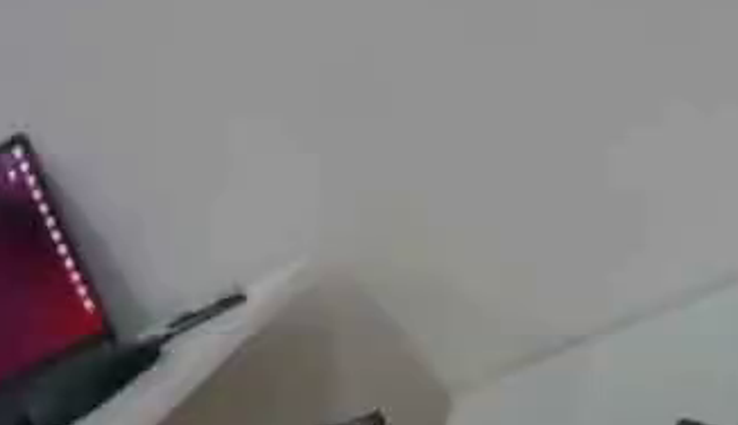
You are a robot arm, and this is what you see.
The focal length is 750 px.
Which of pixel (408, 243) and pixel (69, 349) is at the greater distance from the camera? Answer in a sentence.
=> Pixel (69, 349) sits farther back.
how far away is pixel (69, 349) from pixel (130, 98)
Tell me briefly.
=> Roughly 30.2 cm.
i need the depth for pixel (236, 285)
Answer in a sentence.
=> It's roughly 88.3 cm from the lens.
